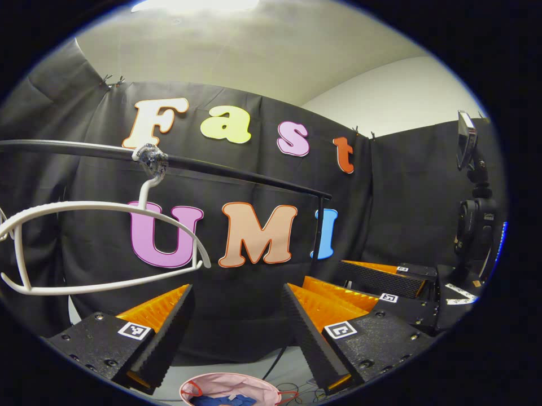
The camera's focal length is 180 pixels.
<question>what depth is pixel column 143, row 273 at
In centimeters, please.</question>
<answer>52.3</answer>
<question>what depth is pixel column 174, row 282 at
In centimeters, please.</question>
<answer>56.2</answer>
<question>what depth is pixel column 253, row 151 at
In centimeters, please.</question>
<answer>74.3</answer>
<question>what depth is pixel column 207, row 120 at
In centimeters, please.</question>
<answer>66.8</answer>
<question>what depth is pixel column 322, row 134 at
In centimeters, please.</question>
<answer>91.4</answer>
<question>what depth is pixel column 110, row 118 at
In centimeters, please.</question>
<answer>47.5</answer>
